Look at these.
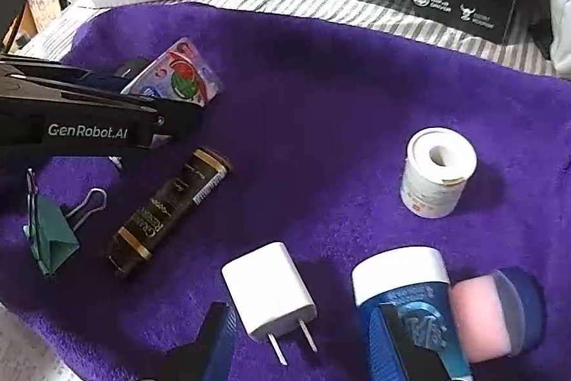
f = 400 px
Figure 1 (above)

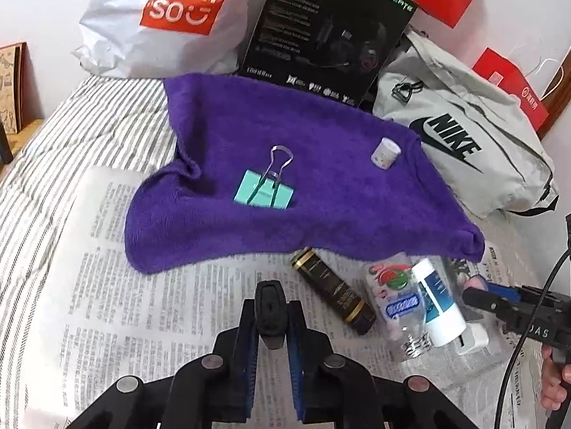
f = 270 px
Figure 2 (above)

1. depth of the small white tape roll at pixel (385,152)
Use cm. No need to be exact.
about 31 centimetres
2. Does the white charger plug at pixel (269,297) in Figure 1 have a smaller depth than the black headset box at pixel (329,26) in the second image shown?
yes
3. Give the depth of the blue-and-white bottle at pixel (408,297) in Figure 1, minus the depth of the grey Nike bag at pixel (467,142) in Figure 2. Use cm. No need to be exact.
-21 centimetres
